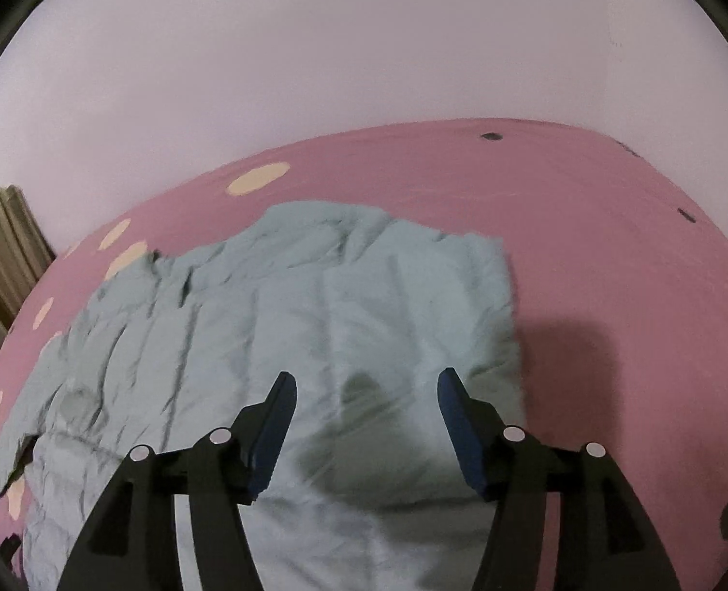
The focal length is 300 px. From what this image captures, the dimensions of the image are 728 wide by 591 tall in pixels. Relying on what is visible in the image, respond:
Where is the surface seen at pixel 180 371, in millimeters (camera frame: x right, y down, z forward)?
(-153, 62, 207)

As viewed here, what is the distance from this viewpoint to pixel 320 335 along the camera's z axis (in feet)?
0.695

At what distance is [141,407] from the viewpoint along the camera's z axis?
0.184 metres

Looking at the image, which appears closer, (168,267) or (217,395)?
(217,395)

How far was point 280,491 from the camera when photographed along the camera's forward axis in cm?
13.7

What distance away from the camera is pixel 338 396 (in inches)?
6.93

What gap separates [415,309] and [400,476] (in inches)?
4.63

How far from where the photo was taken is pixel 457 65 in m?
0.443

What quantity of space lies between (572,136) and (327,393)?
682 mm

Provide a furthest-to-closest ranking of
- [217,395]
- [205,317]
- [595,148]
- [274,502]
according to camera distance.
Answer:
1. [595,148]
2. [205,317]
3. [217,395]
4. [274,502]

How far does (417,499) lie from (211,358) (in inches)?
7.19

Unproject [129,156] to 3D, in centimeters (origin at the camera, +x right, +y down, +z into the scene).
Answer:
(-62.4, -37.8, 53.9)

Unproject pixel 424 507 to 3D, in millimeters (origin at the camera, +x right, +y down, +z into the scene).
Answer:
(32, 109, 122)

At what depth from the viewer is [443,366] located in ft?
0.588

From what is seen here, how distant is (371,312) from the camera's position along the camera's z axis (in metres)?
0.218

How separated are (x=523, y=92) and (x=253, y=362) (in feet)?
2.302

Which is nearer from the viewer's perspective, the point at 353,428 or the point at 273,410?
the point at 273,410

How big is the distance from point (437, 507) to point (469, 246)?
8.05 inches

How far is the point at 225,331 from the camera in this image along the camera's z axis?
9.01 inches

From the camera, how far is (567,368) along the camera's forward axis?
0.160 metres

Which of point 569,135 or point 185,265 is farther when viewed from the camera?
point 569,135

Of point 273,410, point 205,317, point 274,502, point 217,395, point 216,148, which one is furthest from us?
point 216,148

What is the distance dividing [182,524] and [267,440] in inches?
5.39
